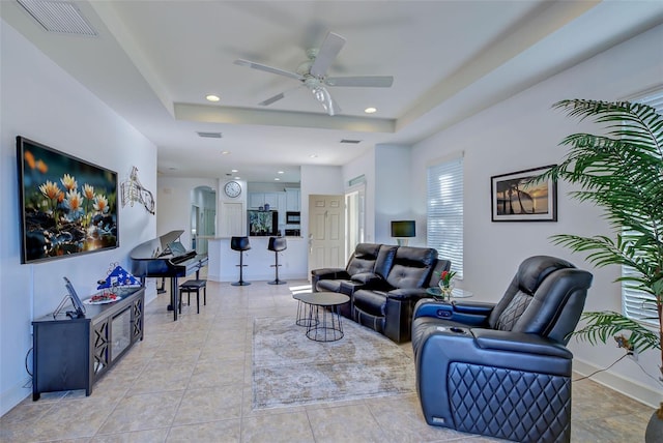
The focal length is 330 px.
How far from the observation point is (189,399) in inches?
96.8

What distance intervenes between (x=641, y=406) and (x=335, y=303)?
2561mm

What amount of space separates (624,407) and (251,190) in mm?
9875

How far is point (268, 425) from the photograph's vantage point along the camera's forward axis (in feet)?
6.99

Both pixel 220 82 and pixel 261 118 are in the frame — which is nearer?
pixel 220 82

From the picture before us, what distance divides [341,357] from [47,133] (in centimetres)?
320

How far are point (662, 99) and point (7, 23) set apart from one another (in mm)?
4497

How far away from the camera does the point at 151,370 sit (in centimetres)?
294

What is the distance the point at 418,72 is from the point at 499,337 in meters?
2.64

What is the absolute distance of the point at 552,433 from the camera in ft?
6.29

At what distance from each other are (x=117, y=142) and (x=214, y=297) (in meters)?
2.96

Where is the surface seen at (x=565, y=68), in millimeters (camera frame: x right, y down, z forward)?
(2066, -1351, 2895)

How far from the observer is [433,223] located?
5125 mm

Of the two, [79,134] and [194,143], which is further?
[194,143]

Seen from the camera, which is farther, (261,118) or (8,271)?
(261,118)

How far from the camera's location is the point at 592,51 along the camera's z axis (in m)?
2.60

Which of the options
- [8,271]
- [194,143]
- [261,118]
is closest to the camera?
[8,271]

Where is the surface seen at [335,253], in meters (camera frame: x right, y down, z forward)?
(0.08, 0.74, 7.65)

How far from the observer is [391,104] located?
13.9 ft

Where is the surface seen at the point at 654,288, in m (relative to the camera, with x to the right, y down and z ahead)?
(1.59, 0.33, 1.61)

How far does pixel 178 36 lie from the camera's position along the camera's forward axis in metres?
2.69

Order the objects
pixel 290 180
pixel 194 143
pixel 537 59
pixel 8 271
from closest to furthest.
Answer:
pixel 8 271
pixel 537 59
pixel 194 143
pixel 290 180

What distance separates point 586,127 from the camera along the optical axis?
2.73 m
